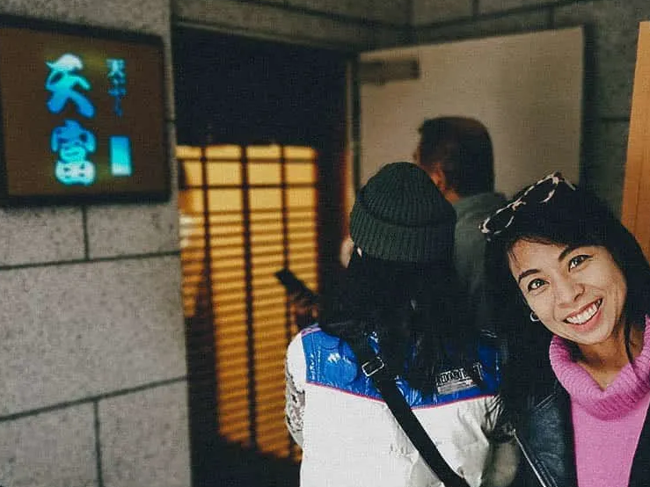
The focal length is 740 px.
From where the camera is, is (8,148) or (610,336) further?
(8,148)

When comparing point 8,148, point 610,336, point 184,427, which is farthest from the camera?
point 184,427

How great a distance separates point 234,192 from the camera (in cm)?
405

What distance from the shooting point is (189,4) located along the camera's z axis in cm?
357

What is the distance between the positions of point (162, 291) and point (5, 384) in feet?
2.54

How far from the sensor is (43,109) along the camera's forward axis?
3.04 metres

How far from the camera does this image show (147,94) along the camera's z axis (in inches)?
132

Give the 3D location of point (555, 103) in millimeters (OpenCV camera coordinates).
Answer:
(1152, -699, 3696)

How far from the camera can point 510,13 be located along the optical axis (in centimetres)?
405

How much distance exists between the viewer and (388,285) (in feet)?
6.45

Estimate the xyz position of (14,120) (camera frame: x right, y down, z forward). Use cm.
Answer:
(-118, -47, 298)

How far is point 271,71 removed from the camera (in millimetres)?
4152

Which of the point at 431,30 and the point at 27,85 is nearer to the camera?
the point at 27,85

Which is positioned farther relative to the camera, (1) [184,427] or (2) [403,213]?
(1) [184,427]

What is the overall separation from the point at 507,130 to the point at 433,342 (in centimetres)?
225

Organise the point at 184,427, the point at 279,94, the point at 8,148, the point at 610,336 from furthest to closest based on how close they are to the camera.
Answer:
the point at 279,94, the point at 184,427, the point at 8,148, the point at 610,336

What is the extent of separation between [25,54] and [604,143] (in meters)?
2.65

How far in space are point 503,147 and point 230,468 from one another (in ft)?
7.54

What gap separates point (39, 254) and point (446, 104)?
7.29 feet

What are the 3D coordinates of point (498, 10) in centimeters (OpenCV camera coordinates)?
(95, -127, 410)

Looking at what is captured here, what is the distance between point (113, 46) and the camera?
3237 mm

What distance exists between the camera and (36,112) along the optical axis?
3.03 m
